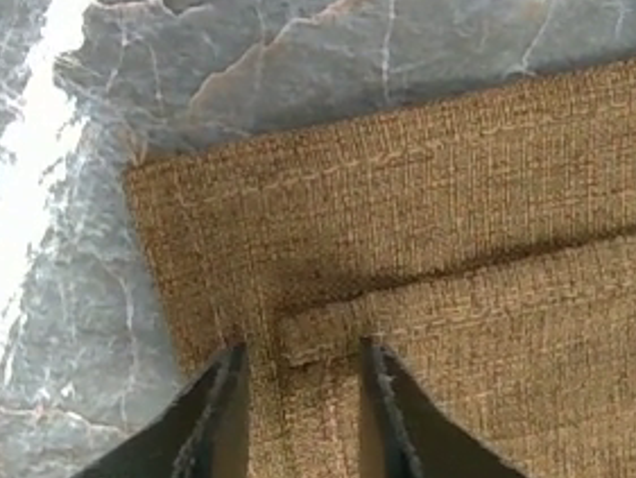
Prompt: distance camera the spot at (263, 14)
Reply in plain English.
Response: Along the camera's viewing axis, the spot at (263, 14) is 13.3 cm out.

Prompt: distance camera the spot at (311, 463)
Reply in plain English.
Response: Along the camera's viewing axis, the spot at (311, 463) is 16.0 cm out.

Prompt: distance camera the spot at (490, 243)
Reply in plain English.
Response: Along the camera's viewing axis, the spot at (490, 243) is 15.0 cm out.

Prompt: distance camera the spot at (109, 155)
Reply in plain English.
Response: Along the camera's viewing axis, the spot at (109, 155) is 13.8 cm out.

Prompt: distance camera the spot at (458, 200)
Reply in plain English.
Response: Along the camera's viewing axis, the spot at (458, 200) is 14.7 cm out.

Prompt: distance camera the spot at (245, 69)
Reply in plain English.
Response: Along the camera's viewing axis, the spot at (245, 69) is 13.6 cm out.

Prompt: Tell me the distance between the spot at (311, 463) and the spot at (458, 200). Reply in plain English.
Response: The spot at (311, 463) and the spot at (458, 200) are 5.5 cm apart.

